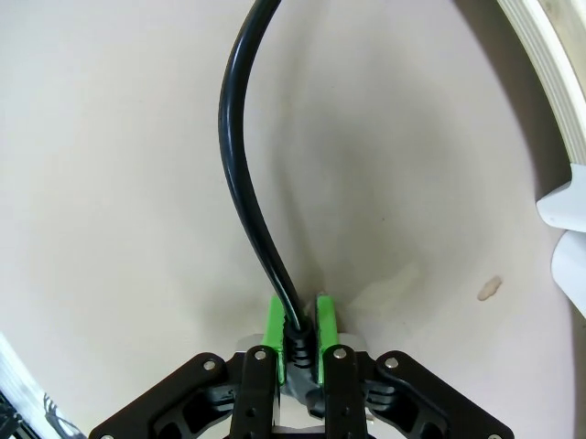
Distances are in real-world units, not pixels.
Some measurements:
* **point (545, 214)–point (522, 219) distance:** 13 millimeters
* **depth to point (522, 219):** 141 millimeters
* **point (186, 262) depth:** 164 millimeters
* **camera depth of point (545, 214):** 134 millimeters
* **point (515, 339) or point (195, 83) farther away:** point (515, 339)
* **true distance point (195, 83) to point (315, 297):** 118 millimeters
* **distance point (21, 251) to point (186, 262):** 136 millimeters
